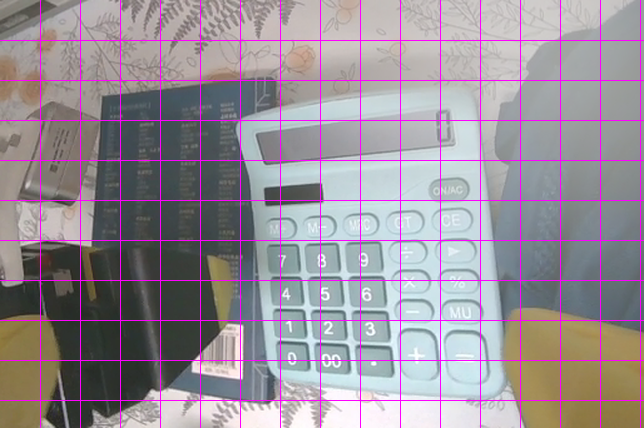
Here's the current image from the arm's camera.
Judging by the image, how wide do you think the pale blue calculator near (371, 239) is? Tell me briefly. The pale blue calculator near (371, 239) has a width of 11.6 cm.
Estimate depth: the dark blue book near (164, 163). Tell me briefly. From the lens, the dark blue book near (164, 163) is about 30.9 cm away.
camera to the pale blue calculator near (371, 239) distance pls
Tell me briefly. Looking through the camera, the pale blue calculator near (371, 239) is about 23.9 cm away.
